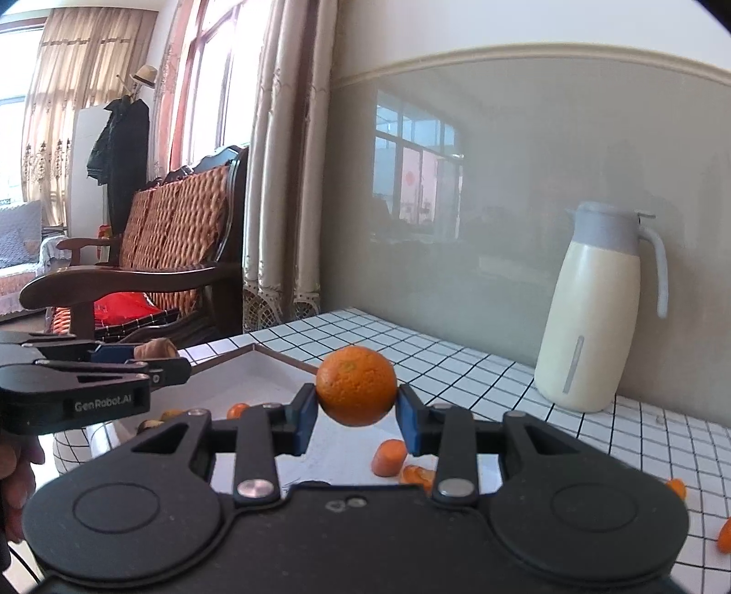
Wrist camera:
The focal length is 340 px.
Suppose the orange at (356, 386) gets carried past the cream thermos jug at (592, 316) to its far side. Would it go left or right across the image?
Right.
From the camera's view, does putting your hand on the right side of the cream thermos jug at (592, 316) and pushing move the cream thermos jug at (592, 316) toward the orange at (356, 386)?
Yes.
